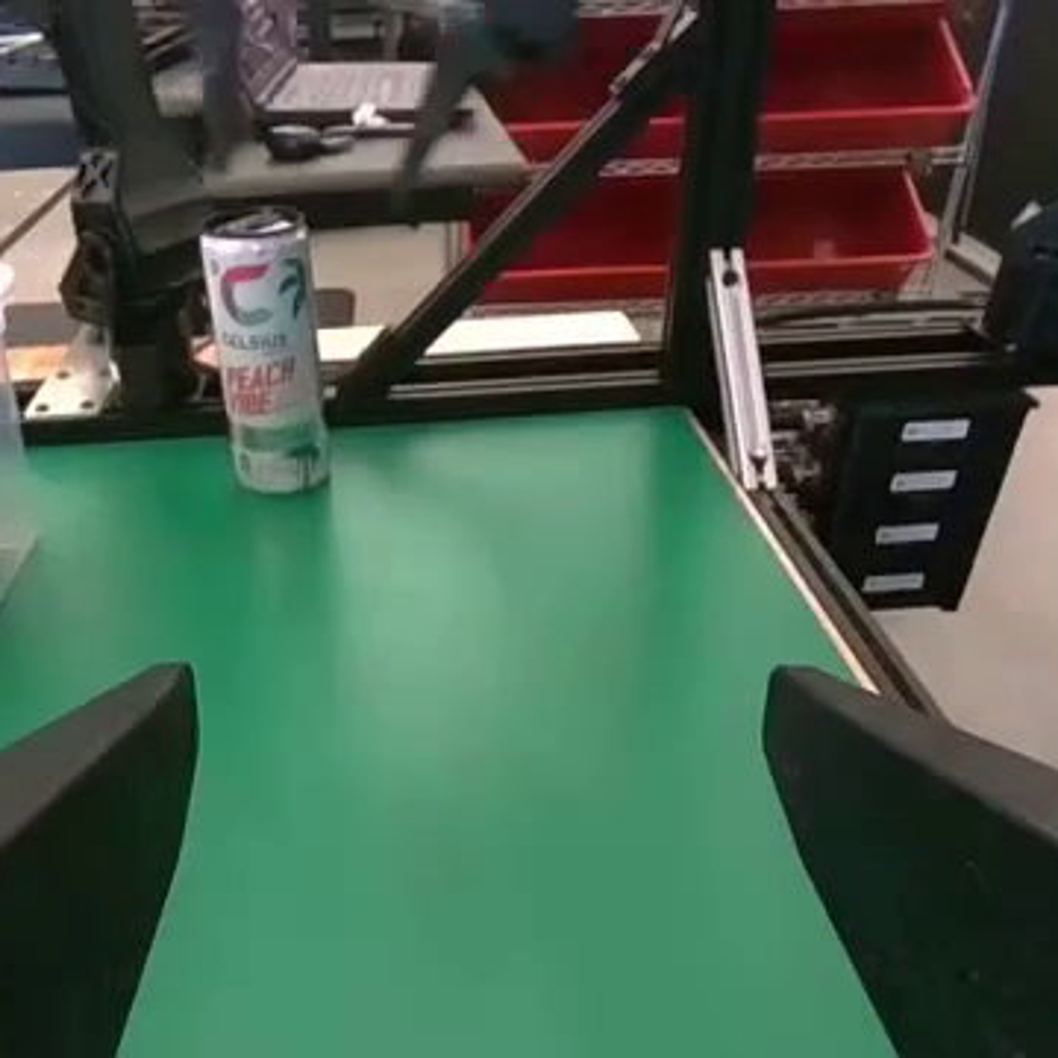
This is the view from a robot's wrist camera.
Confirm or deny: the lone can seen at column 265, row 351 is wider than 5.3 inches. No
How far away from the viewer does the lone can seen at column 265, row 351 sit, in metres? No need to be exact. Approximately 0.53 metres
